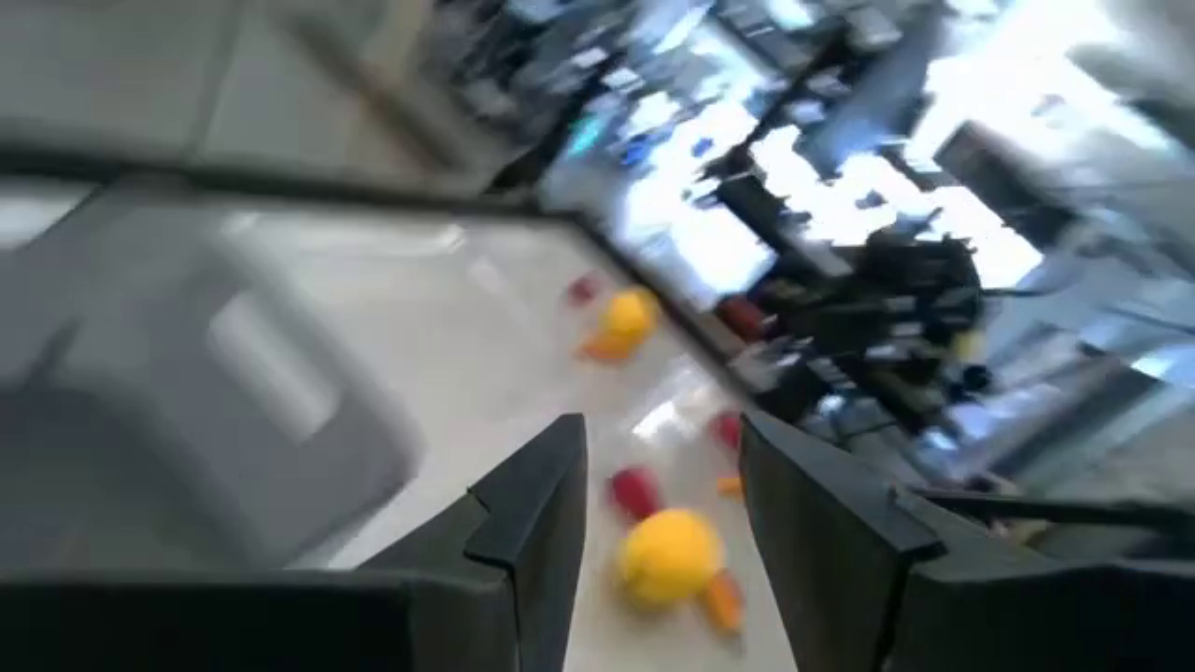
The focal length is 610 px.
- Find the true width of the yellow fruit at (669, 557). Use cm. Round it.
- About 5 centimeters.
